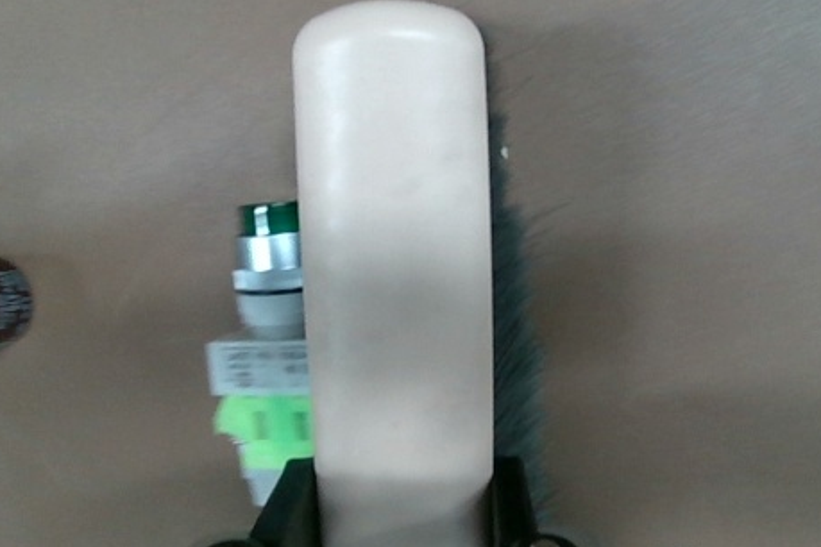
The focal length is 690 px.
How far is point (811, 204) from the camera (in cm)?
15.4
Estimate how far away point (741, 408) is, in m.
0.162
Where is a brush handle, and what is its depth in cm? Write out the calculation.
Location: (392, 118)
Endpoints: (307, 337), (490, 332)
Apparent size = sqrt((490 - 307)^2 + (337 - 332)^2) = 183 px
Physical size: about 3.6 cm
Distance from the camera = focal length * physical size / apparent size = 690 * 3.6 / 183 = 13.6 cm
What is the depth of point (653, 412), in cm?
16.7
